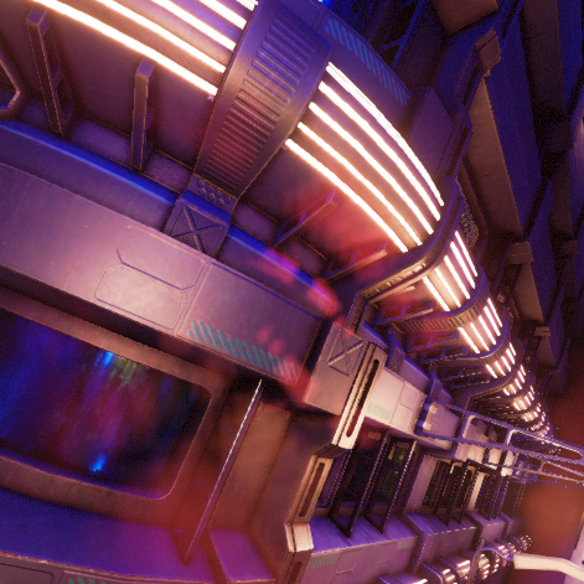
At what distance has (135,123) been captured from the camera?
10.4 feet

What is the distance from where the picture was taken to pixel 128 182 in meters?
3.34

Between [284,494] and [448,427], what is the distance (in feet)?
15.0

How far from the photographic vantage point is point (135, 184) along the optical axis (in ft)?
11.0

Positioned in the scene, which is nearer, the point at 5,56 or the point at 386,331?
the point at 5,56

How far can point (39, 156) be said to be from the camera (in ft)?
10.8

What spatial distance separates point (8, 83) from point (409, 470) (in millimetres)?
7924

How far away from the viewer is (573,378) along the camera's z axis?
19.2m

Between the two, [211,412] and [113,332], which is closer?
[113,332]

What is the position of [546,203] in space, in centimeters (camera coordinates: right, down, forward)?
(555, -187, 859)

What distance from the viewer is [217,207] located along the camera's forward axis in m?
3.58

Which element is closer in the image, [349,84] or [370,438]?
[349,84]

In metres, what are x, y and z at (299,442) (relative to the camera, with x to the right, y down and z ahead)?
(0.08, 1.47, 3.71)

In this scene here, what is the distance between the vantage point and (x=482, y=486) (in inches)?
496

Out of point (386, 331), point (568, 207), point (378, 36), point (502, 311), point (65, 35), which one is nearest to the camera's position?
point (65, 35)

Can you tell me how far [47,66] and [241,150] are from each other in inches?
56.3

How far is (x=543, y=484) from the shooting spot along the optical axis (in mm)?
17882

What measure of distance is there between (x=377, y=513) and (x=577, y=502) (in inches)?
656

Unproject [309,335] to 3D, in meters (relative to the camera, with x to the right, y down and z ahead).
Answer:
(0.16, 0.39, 3.43)

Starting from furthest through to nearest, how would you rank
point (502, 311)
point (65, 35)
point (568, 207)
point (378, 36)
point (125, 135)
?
point (568, 207)
point (502, 311)
point (378, 36)
point (125, 135)
point (65, 35)

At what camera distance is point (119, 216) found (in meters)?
2.96

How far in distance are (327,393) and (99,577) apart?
83.7 inches

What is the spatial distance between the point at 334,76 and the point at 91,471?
12.1 ft
